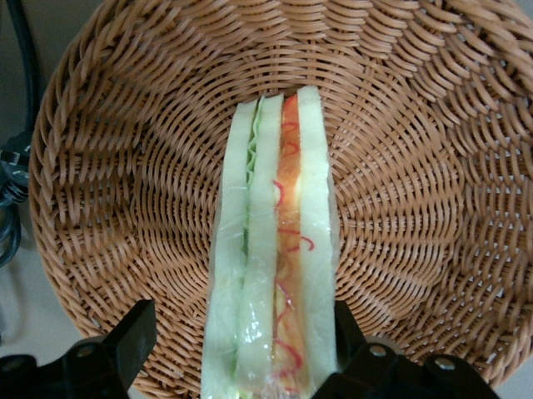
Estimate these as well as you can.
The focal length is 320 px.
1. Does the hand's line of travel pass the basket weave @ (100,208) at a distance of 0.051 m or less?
No
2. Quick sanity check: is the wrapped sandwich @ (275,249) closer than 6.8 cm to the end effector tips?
Yes
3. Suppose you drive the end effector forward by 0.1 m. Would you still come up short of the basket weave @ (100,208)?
No
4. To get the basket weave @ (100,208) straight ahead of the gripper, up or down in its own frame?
Up
